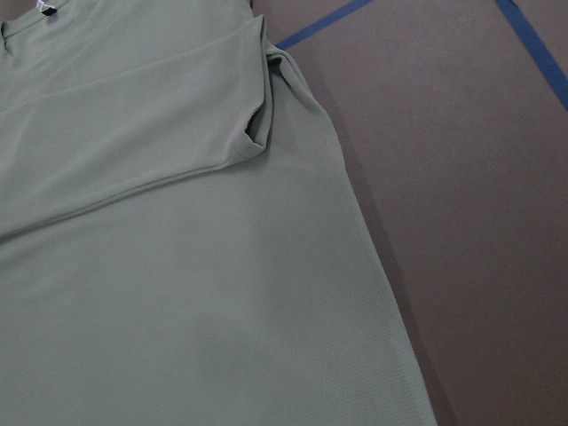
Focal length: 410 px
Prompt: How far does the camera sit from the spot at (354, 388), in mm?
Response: Maybe 244mm.

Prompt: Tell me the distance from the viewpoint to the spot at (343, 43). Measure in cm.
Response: Depth: 31.9cm.

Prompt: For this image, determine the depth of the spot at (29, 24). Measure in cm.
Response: It's 51.8cm away.

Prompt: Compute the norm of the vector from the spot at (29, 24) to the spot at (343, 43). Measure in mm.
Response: That's roughly 432mm.

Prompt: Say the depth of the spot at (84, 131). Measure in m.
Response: 0.409m.

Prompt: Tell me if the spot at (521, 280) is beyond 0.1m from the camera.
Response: yes

